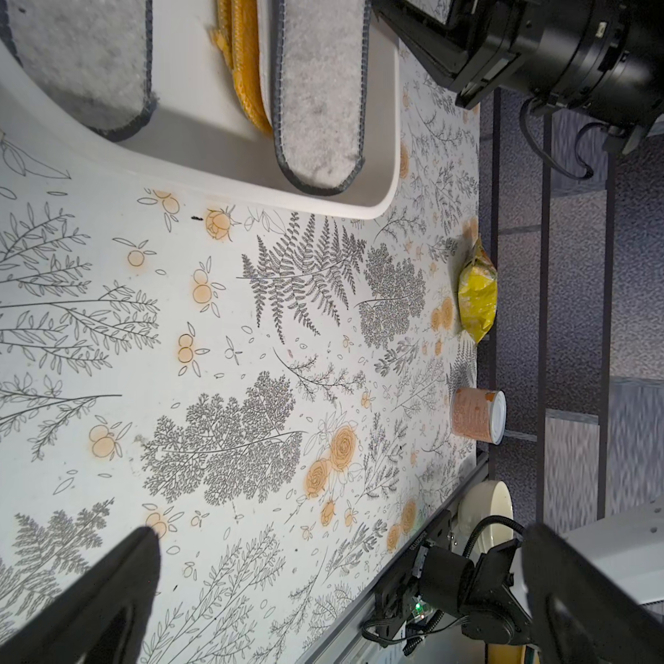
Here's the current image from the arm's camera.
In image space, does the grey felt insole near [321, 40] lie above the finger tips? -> yes
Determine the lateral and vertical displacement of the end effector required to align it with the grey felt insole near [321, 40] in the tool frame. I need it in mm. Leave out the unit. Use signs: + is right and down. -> -8, -132
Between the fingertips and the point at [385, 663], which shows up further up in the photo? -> the fingertips
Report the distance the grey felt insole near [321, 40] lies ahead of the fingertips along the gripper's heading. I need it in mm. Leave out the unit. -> 207
